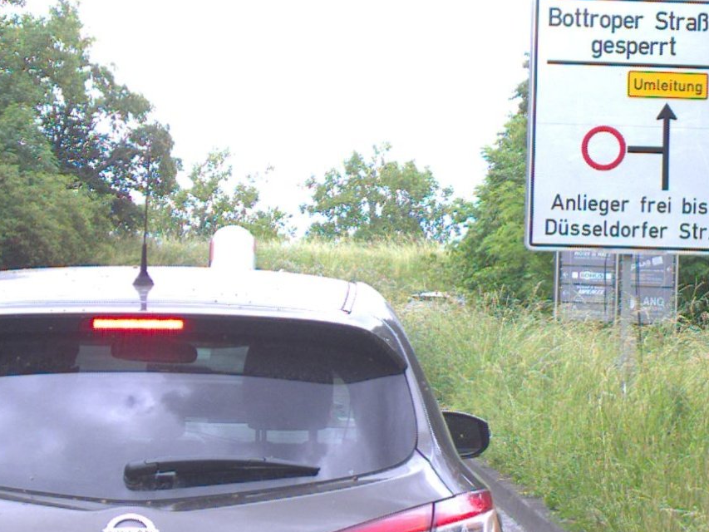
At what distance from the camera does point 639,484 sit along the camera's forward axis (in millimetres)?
14658

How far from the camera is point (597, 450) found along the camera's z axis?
1701 cm

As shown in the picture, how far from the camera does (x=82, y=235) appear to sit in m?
72.8

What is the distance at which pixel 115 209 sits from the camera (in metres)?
75.4

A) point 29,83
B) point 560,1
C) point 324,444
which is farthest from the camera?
point 29,83

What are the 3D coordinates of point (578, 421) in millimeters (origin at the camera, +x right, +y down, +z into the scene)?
(1343, 927, 17056)

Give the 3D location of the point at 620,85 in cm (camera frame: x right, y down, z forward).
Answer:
(207, -139, 2222)

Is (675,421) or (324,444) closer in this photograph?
(324,444)

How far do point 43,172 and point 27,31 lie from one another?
22.8ft

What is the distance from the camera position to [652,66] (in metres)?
22.3

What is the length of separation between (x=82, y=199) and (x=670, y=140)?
51.4 metres

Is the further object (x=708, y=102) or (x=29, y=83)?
(x=29, y=83)

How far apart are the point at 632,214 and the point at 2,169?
166 ft

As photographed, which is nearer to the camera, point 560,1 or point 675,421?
point 675,421

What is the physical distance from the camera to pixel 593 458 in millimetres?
16836

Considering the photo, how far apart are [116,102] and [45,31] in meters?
3.34

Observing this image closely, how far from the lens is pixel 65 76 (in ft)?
258

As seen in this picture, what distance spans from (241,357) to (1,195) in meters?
65.8

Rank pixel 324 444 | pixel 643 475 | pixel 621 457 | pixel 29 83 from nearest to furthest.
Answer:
pixel 324 444 → pixel 643 475 → pixel 621 457 → pixel 29 83

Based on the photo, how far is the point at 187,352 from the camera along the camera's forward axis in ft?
20.3

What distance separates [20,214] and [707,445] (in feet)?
195

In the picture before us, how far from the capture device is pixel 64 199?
7180 centimetres

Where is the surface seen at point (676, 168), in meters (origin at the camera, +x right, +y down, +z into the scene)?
(2.51, -0.76, 22.25)
